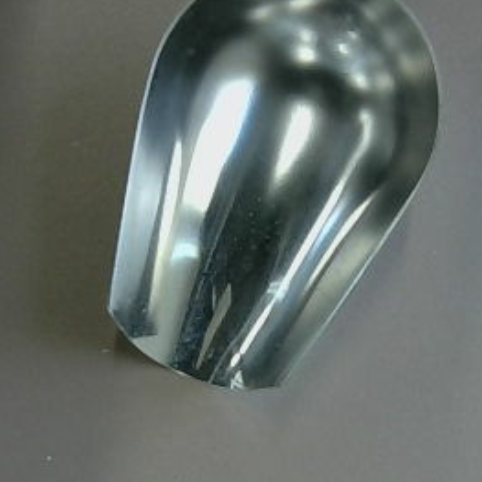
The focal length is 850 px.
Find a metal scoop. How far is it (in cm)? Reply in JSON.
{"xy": [272, 173], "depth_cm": 29.6}
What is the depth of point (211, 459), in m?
0.316
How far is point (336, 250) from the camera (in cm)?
29.3
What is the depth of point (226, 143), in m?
0.292
